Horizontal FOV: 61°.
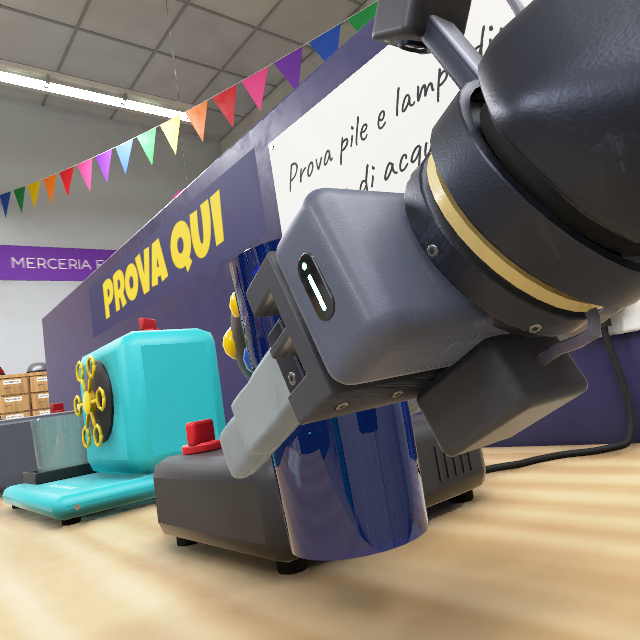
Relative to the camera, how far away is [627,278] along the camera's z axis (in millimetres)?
117

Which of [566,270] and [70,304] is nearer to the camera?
[566,270]

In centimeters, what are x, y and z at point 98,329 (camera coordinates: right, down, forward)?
(-67.6, 2.9, 164.5)

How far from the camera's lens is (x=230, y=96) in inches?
115.65

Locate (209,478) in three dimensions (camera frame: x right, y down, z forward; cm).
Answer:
(-6.4, 9.1, 31.0)

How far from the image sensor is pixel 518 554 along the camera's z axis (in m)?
0.249

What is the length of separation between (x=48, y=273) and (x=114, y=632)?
490.7 centimetres

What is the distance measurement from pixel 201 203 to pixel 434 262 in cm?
103.3

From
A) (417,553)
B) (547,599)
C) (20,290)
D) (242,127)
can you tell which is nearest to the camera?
(547,599)

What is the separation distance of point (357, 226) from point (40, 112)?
5626 mm

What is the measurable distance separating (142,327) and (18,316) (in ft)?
14.244

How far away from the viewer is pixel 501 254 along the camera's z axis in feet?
0.409

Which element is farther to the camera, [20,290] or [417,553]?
[20,290]

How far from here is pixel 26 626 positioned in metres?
0.257

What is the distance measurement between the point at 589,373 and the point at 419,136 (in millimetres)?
335

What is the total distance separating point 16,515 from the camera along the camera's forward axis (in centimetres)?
65.7

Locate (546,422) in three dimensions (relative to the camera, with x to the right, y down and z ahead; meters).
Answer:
(0.231, 0.105, 0.550)

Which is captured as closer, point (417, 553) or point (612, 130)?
point (612, 130)

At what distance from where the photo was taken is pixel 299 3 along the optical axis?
4.098m

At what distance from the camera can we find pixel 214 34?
4287 mm

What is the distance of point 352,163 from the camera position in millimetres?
745

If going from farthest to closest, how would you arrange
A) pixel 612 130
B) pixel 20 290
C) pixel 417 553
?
pixel 20 290
pixel 417 553
pixel 612 130

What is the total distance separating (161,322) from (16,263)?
12.575 feet
